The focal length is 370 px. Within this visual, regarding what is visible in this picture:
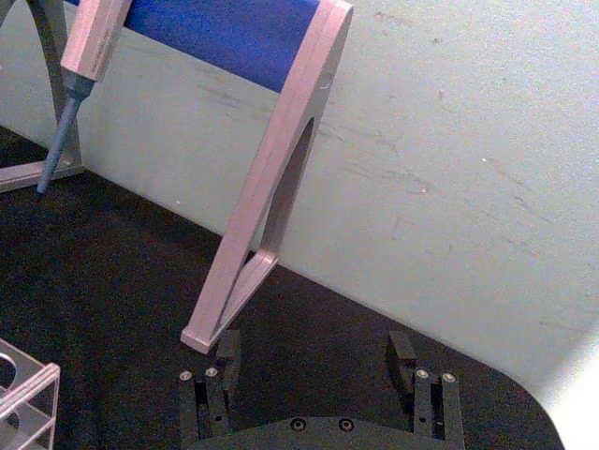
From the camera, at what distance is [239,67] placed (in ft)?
0.86

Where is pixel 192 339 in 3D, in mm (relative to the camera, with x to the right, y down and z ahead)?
(-83, 91, 292)

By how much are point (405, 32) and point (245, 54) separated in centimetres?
16.7

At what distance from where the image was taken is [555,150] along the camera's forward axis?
13.22 inches

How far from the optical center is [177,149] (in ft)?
1.46

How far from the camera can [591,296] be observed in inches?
14.47

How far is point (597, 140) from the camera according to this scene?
1.066ft

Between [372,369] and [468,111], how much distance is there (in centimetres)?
25.9

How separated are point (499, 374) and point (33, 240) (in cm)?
49.7

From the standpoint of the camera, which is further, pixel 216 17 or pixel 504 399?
pixel 504 399

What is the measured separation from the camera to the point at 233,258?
0.28 m

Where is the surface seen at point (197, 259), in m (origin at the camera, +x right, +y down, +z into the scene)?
(-0.108, 0.036, 0.397)

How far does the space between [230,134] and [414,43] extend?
0.21 m

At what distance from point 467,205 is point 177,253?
0.30m

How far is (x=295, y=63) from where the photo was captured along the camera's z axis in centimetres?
24.7

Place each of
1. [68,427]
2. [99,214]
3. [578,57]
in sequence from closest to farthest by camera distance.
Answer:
[68,427] → [578,57] → [99,214]

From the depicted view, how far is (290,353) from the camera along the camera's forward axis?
1.071 ft

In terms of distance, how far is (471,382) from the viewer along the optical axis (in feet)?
1.24

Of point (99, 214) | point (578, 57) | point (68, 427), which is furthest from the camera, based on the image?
point (99, 214)

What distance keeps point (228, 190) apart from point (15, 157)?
0.27 m

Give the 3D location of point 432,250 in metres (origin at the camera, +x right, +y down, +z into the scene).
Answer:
(0.145, 0.027, 0.395)

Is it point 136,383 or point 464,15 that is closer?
point 136,383

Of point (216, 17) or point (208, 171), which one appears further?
point (208, 171)
